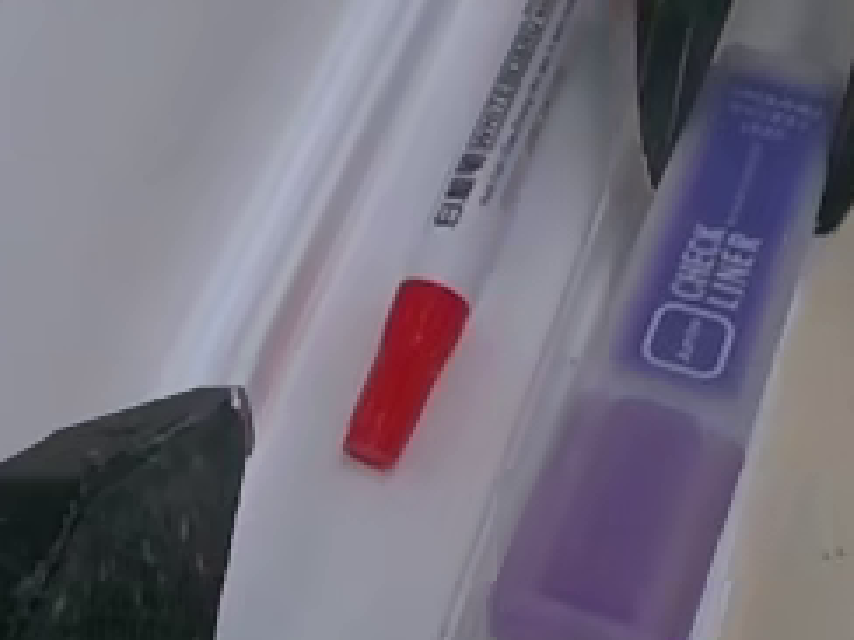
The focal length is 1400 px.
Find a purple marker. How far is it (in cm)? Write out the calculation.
Position in the image: (596, 596)
Opposite edges: (601, 341), (762, 390)
Apparent size = √((762 − 601)² + (390 − 341)²) = 168 px
True size ≈ 2.6 cm
Distance = focal length × true size ÷ apparent size = 1400 × 2.6 ÷ 168 = 21.7 cm
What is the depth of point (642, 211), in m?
0.260
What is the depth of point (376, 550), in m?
0.230
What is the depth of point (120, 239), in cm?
20.8
